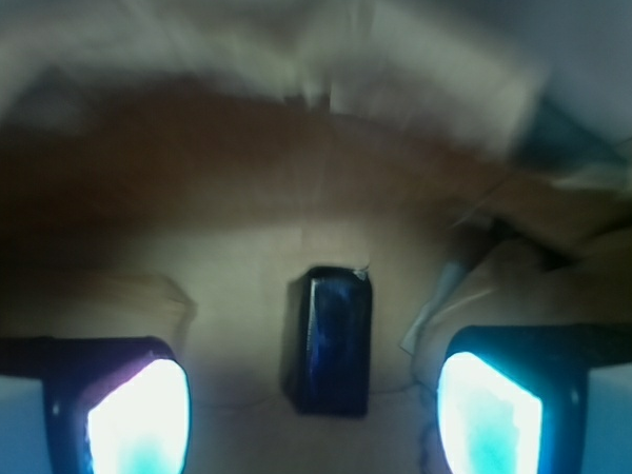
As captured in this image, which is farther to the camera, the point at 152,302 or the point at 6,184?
the point at 152,302

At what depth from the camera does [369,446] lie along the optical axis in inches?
5.45

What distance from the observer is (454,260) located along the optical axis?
0.520ft

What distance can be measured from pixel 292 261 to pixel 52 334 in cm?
9.8

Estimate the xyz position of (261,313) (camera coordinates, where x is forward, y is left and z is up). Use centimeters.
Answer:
(14.1, 2.2, -3.1)

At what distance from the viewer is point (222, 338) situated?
0.14 m

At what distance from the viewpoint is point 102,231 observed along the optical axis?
132 mm

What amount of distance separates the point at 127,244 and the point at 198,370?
0.06 metres

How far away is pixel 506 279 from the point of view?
0.506 ft

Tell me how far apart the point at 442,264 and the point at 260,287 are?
0.268 ft

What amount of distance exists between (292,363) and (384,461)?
0.06 meters

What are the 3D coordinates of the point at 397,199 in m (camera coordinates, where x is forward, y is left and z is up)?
(0.155, -0.036, 0.017)

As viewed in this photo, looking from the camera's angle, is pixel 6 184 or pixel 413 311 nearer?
pixel 6 184

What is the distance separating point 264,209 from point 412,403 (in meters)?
0.10

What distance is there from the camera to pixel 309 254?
14.8 centimetres

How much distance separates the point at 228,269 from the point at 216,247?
0.40 inches

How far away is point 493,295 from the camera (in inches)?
6.11

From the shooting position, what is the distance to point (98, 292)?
0.424 feet

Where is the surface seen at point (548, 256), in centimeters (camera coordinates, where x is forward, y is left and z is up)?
(14.7, -9.9, -0.8)

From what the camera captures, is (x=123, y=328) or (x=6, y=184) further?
(x=123, y=328)

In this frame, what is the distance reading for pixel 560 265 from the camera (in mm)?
143
